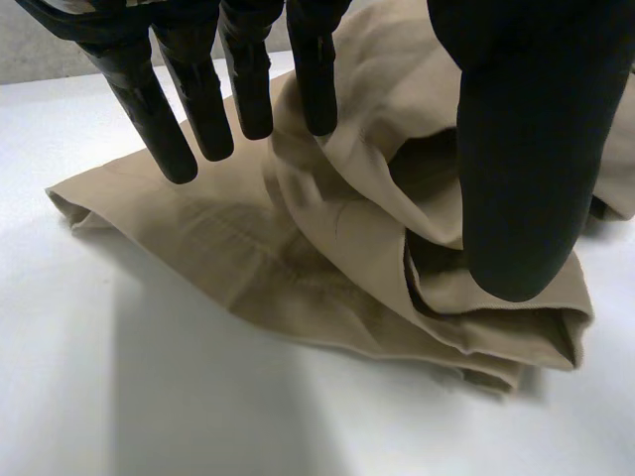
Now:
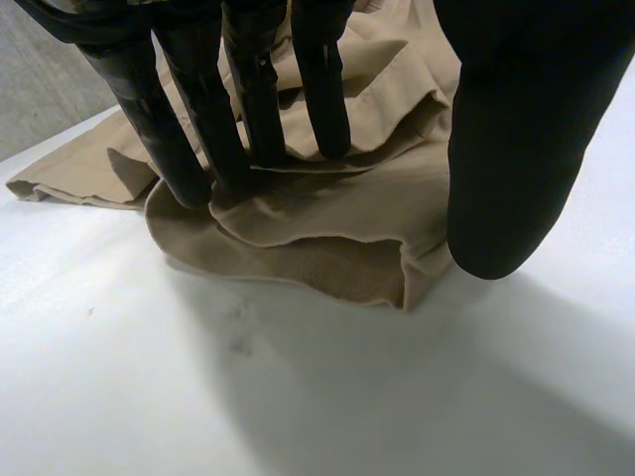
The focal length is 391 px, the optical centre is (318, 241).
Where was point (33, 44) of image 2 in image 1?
out of view
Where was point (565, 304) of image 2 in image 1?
out of view
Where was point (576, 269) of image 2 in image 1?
out of view
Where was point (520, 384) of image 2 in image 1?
out of view
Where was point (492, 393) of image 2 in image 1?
out of view
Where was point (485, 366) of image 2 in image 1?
out of view
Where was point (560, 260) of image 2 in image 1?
out of view
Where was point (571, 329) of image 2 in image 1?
out of view
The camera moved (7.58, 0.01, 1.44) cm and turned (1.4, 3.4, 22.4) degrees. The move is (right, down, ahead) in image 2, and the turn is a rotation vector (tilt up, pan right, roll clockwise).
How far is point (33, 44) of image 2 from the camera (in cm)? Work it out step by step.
Same point in image 1: out of view, so can't triangulate
Depth ≈ 58.2 cm
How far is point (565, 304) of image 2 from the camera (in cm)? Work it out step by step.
Same point in image 1: out of view, so can't triangulate
Depth ≈ 11.6 cm
